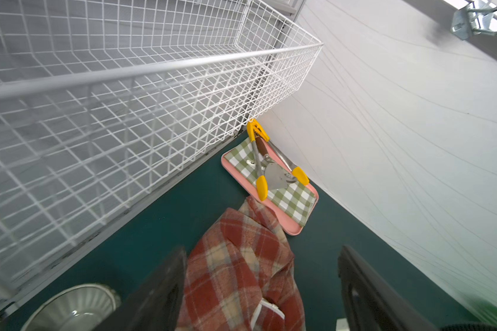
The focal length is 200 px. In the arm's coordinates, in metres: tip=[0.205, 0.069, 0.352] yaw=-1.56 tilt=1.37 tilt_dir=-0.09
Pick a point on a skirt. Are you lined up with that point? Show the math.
Skirt: at (236, 277)
Where the gripper would land if lowered straight down: below the image
Error right in the image ≈ 0.090 m
Error up in the image ≈ 0.100 m
Image right, in the arm's axes = (cos(yaw), sin(yaw)) = (cos(-1.56), sin(-1.56)) = (0.011, -1.000)
Image up, in the arm's axes = (-sin(yaw), cos(yaw)) = (1.000, 0.011)
Move = error right × image right + error up × image up = 0.090 × (0.011, -1.000) + 0.100 × (1.000, 0.011) = (0.101, -0.089) m
Target = tip + move = (0.205, 0.069) + (0.101, -0.089) = (0.306, -0.020) m
Length of the move = √(0.101² + (-0.089)²) = 0.135 m
Lined up (within 0.02 m)? 0.135 ≥ 0.02, so no
